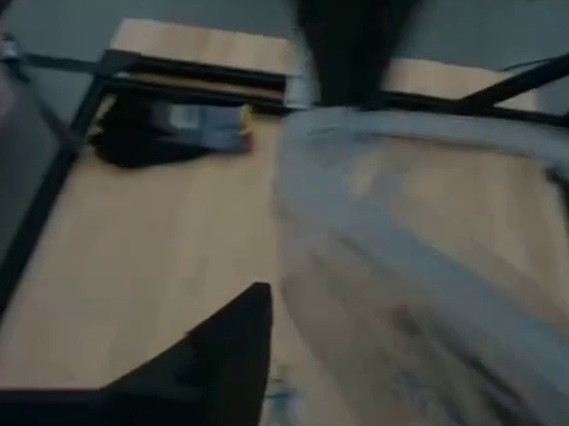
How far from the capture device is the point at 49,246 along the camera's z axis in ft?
1.755

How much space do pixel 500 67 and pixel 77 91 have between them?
1864mm

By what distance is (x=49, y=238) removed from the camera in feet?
1.775

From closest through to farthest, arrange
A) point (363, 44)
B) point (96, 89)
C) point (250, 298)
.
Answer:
1. point (250, 298)
2. point (363, 44)
3. point (96, 89)

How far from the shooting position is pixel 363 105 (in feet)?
0.436

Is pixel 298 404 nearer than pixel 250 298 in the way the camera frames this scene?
No

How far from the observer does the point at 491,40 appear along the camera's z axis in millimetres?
2061

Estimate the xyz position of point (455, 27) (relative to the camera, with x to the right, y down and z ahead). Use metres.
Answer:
(0.873, -0.944, 2.099)

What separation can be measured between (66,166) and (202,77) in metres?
0.247

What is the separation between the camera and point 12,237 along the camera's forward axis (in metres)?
0.520

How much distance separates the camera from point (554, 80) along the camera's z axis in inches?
21.38

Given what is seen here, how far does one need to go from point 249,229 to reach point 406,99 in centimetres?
35.1

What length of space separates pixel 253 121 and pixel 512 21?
2151 mm

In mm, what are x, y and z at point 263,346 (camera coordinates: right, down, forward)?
(-4, 28, 88)

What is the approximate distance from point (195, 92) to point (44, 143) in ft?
3.305

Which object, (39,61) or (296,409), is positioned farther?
(39,61)

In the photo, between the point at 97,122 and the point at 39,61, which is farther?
the point at 39,61

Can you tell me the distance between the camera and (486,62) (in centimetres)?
197.0

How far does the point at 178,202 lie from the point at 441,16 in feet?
6.873

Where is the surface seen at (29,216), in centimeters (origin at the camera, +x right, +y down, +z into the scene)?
(-31.5, 0.5, 53.6)

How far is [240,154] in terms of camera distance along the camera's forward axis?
2.057ft

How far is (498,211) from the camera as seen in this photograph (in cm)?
60.2

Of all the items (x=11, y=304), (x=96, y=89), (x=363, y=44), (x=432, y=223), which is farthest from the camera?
(x=96, y=89)
